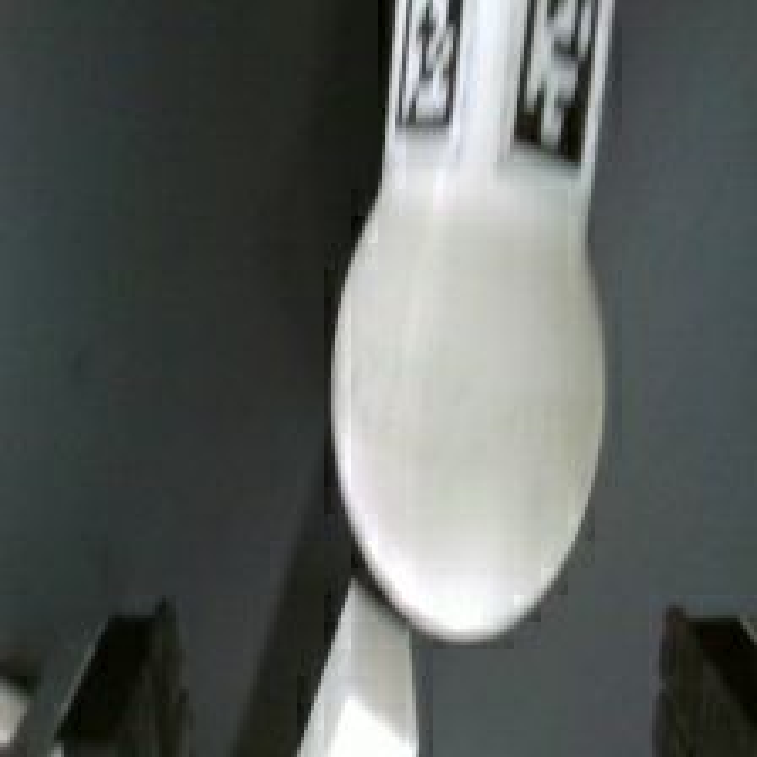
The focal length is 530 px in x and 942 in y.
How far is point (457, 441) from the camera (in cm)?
9.7
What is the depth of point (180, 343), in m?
0.151
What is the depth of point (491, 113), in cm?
9.9
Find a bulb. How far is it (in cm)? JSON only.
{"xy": [468, 386], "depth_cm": 9.5}
